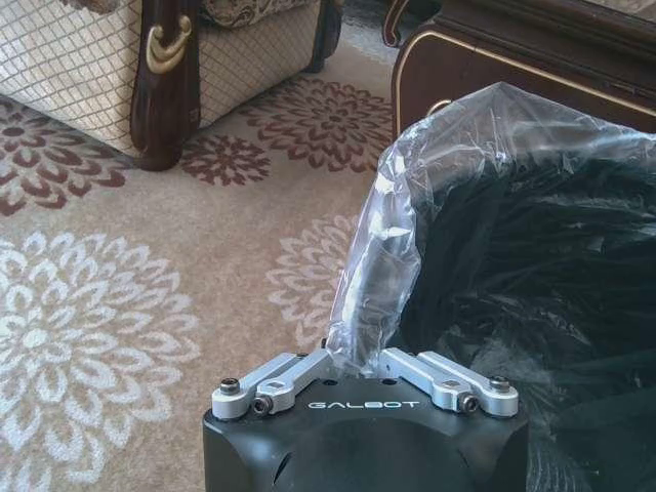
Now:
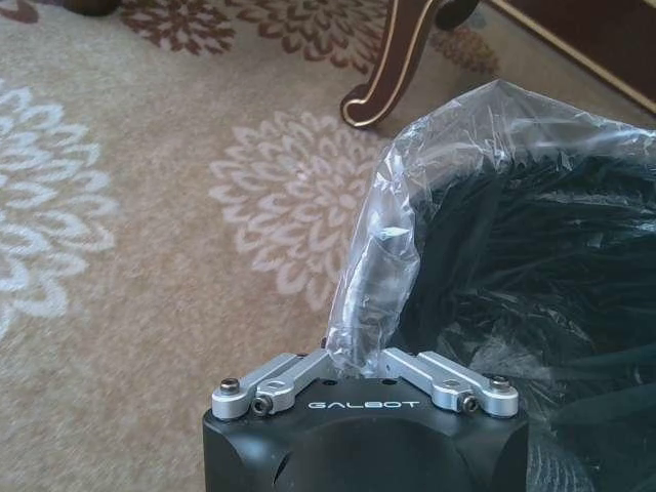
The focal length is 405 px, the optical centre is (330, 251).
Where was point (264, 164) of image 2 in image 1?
[310, 266]
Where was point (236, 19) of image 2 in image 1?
[269, 150]
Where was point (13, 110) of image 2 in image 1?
[115, 256]
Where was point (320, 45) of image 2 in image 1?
[340, 156]
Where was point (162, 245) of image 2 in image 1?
[237, 349]
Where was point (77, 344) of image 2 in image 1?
[182, 442]
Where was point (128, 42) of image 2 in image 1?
[190, 185]
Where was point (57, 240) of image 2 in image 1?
[157, 356]
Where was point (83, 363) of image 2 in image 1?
[189, 458]
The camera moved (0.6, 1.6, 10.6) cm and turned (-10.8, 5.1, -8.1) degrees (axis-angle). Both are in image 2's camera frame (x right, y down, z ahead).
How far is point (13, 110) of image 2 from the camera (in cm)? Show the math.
In image 1: (115, 256)
Lens distortion: small
Without the rotation = (115, 256) rotated by (10.8, -5.1, 8.1) degrees = (68, 141)
Parallax in x = 68 − 13 = 55 px
Pixels from centre = 68 − 330 = -262 px
Depth = (focal length × move right − pixels from centre × move ahead) / parallax = (405 × 0.6 − (-262) × 10.6) / 55 = (243 − (-2777.2)) / 55 = 3020.2 / 55 = 54.9 cm
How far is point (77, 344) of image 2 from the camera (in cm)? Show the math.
In image 1: (182, 442)
Lens distortion: small
Without the rotation = (182, 442) rotated by (10.8, -5.1, 8.1) degrees = (131, 337)
Parallax in x = 131 − 77 = 54 px
Pixels from centre = 131 − 330 = -199 px
Depth = (focal length × move right − pixels from centre × move ahead) / parallax = (405 × 0.6 − (-199) × 10.6) / 54 = (243 − (-2109.4)) / 54 = 2352.4 / 54 = 43.6 cm
